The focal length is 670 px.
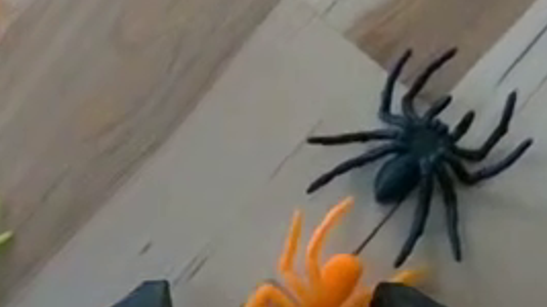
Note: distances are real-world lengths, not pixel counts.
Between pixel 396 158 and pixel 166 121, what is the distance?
0.135 feet

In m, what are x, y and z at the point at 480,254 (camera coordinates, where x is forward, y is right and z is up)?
(0.107, 0.033, -0.016)

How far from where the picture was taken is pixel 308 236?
0.366ft

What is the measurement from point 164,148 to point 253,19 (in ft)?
0.09

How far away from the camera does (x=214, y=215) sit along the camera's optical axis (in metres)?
0.12

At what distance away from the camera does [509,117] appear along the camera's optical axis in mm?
110

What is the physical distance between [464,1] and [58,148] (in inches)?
3.02

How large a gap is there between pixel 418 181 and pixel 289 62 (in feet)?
0.10

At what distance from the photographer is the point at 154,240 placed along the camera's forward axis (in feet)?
0.38

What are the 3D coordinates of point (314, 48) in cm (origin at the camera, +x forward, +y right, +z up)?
(11.8, 0.7, 1.8)

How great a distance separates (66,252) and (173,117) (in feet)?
0.10

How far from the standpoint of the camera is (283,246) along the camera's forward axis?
11.2 cm

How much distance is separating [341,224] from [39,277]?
56 millimetres

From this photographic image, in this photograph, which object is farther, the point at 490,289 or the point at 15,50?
the point at 15,50

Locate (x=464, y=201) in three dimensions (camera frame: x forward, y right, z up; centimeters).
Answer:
(10.9, 3.0, -0.8)

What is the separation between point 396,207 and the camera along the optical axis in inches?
4.33

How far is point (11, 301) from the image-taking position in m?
0.12

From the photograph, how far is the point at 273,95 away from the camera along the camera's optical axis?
0.386 feet

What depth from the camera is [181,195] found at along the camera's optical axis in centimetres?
11.7
